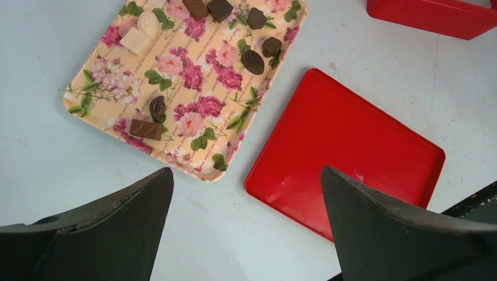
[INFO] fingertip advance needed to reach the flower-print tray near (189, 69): 0.20 metres
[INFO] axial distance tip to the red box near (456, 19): 0.30 metres
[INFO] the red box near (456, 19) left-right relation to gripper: right
